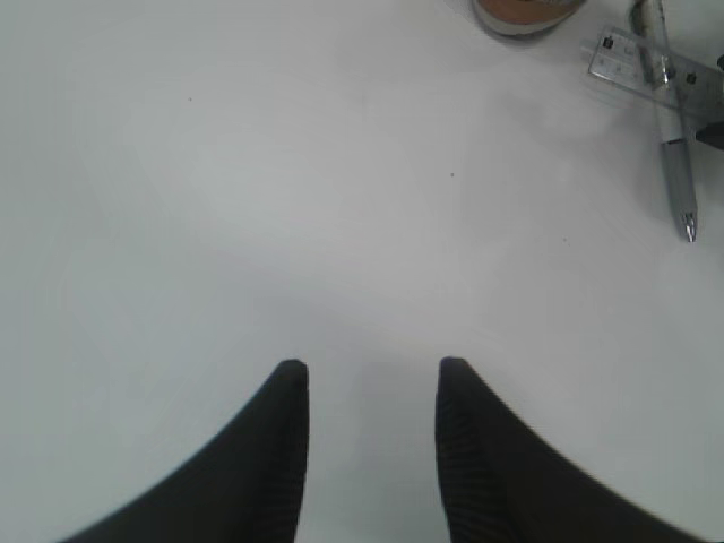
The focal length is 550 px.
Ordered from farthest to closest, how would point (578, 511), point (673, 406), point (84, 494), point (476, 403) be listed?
point (673, 406) > point (84, 494) > point (476, 403) > point (578, 511)

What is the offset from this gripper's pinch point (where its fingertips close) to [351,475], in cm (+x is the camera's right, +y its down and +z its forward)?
(-0.8, 8.6, 17.6)

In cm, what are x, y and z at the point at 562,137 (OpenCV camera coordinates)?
(11.0, -6.4, 30.8)

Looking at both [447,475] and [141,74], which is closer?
[447,475]

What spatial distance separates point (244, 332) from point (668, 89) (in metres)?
0.262

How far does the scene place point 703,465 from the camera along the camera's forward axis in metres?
0.309

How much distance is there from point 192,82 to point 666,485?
336 millimetres

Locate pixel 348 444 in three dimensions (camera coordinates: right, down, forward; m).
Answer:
(-0.007, 0.101, 0.296)

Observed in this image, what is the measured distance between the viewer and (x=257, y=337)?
0.295 metres

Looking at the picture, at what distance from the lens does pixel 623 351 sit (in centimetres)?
30.7

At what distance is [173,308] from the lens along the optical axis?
0.292 metres

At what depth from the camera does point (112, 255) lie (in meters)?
0.291

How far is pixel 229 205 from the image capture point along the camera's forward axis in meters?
0.295

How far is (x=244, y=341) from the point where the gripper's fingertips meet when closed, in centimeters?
18.6

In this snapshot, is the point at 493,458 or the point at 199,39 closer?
the point at 493,458

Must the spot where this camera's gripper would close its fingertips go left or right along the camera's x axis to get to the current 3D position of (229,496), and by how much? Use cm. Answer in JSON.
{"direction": "left", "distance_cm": 1.9}

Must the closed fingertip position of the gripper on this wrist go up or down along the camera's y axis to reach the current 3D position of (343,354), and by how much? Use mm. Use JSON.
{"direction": "down", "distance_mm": 23}

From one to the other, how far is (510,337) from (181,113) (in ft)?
0.698

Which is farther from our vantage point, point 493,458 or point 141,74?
point 141,74

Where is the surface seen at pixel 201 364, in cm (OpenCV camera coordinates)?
(-8.4, 5.8, 29.2)

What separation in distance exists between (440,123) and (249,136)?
0.339 feet

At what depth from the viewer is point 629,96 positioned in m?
0.311

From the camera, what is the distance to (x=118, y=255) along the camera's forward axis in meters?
0.291

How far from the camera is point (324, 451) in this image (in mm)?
296

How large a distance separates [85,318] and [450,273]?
7.58 inches

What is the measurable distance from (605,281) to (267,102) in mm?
208

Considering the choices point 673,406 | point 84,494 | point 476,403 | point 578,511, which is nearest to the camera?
point 578,511
